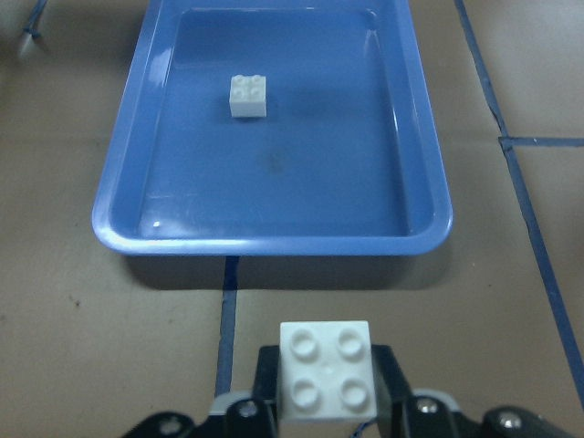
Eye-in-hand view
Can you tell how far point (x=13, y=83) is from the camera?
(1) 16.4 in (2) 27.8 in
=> 1
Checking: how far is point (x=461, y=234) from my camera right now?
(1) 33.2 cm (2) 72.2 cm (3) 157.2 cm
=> 1
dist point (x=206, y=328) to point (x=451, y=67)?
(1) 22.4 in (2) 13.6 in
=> 2
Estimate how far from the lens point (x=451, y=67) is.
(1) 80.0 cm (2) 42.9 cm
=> 2
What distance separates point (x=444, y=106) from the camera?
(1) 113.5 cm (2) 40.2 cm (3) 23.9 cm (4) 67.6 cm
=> 2
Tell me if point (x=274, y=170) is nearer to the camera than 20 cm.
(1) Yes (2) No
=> 2
